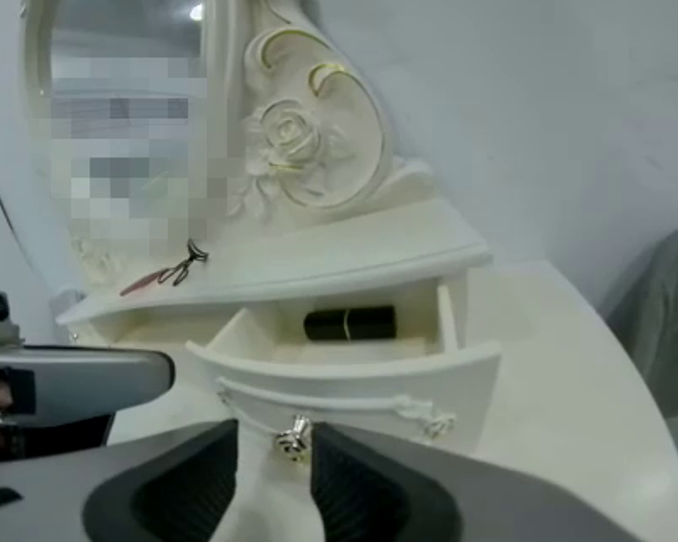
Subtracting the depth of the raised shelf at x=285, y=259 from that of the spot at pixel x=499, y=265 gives 3 inches.
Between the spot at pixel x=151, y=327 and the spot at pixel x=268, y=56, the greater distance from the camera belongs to the spot at pixel x=151, y=327.
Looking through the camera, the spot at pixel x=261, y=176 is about 10 inches away.
